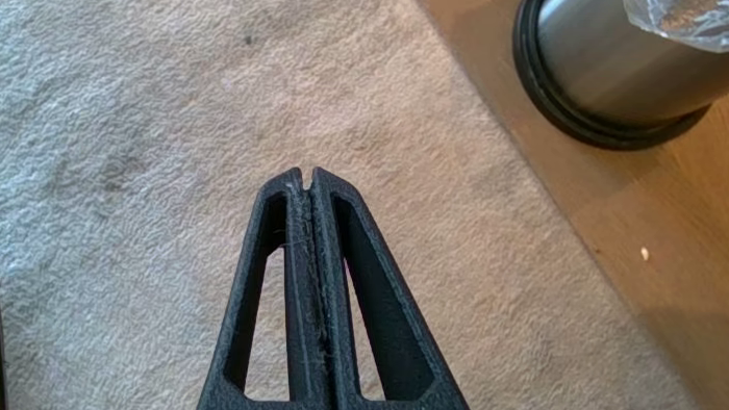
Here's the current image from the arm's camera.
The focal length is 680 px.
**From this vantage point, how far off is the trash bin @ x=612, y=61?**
I'd say 68.2 centimeters.

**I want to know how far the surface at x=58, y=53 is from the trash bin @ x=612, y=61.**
About 54.6 centimeters.

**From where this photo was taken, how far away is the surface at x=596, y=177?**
Its depth is about 77.4 centimeters.

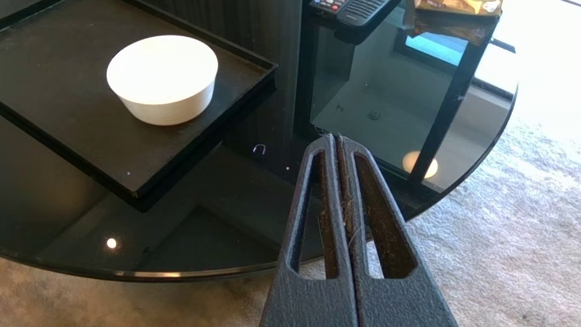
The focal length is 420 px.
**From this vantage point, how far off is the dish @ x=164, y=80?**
I'd say 47.7 centimeters.

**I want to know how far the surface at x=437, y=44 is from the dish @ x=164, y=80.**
About 38.7 centimeters.

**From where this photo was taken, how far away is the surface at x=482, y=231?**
Its depth is about 90.6 centimeters.

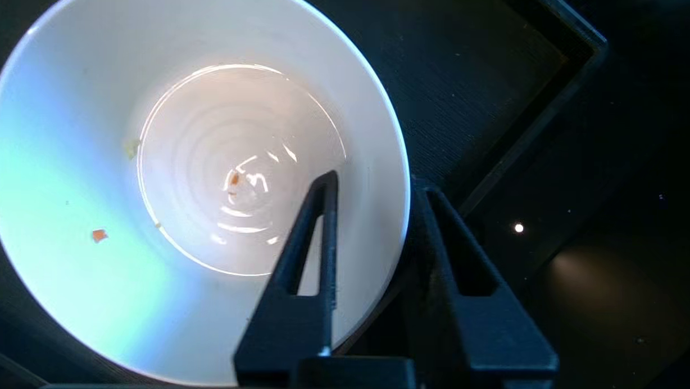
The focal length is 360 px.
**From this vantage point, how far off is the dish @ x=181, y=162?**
I'd say 15.4 centimeters.

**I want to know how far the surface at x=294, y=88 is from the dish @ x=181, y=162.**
About 5.8 centimeters.

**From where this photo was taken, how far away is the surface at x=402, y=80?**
Its depth is about 14.8 centimeters.

